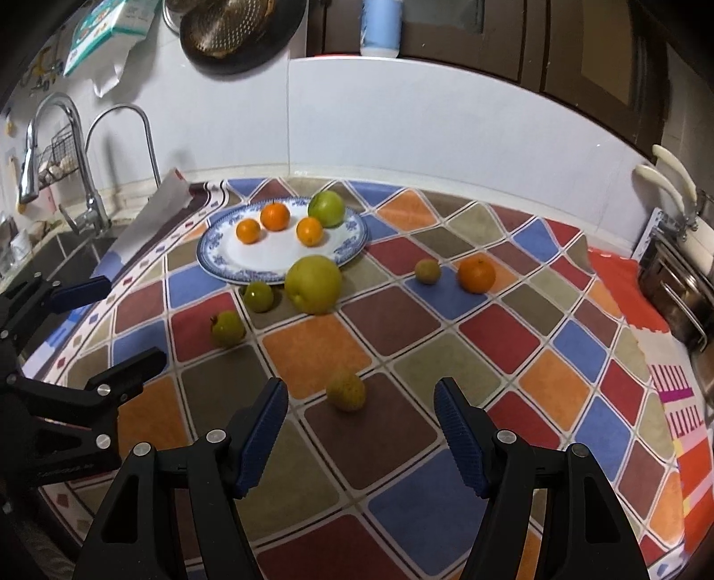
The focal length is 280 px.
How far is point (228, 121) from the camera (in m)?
0.352
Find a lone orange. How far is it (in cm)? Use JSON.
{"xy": [476, 275], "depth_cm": 26.4}
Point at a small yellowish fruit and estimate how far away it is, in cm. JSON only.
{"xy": [346, 391], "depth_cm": 17.0}
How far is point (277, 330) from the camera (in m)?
0.229
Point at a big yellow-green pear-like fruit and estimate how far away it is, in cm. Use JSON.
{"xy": [313, 284], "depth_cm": 21.9}
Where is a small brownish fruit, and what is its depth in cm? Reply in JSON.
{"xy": [427, 271], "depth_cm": 27.4}
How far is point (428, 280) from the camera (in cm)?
27.8
